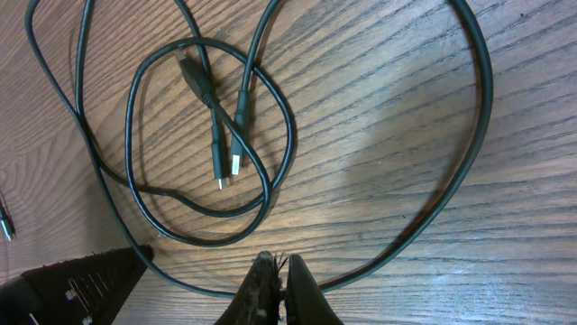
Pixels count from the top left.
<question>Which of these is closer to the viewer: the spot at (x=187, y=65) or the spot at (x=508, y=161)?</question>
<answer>the spot at (x=508, y=161)</answer>
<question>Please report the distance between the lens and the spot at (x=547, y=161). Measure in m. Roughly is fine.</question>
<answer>0.12 m</answer>
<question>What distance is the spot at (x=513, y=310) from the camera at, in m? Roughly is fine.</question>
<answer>0.14 m</answer>
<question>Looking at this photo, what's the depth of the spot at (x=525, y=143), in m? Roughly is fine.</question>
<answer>0.12 m</answer>
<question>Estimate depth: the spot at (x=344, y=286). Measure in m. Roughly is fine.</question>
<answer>0.17 m</answer>
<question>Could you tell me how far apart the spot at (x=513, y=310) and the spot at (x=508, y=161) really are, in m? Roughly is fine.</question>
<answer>0.07 m</answer>
